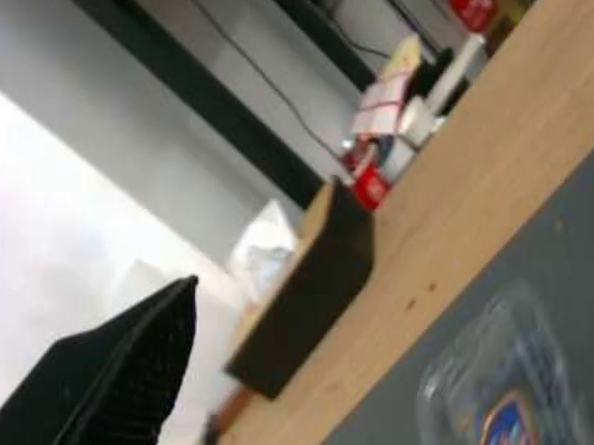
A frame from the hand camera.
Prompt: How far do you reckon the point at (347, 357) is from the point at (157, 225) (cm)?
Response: 33.7 cm

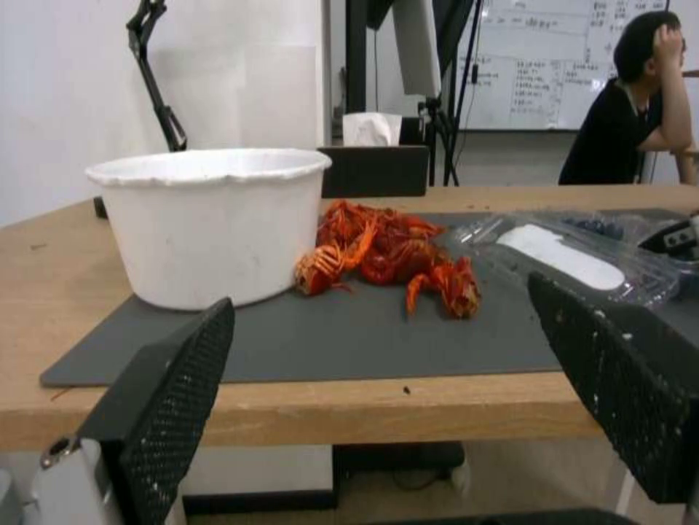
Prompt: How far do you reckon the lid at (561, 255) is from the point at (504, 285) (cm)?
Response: 5.8 cm

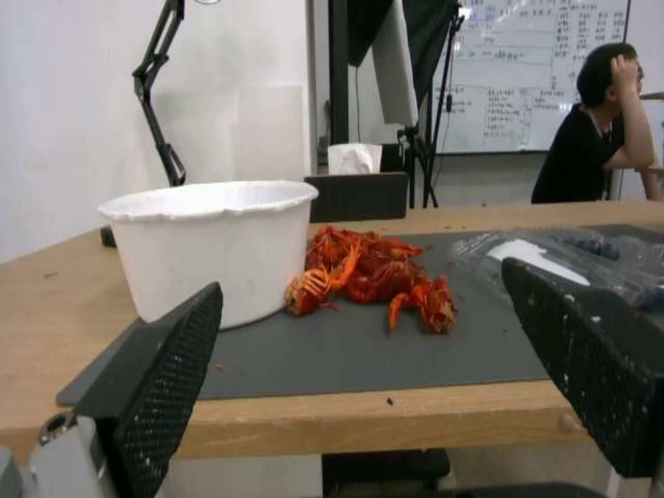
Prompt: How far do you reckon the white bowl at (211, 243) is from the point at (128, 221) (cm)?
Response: 7.3 cm

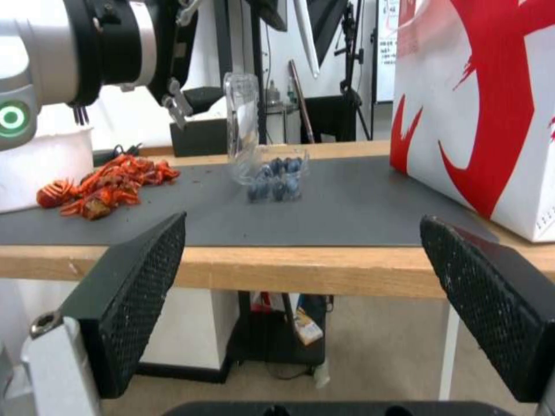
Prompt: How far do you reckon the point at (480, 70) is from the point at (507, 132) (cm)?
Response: 5.5 cm

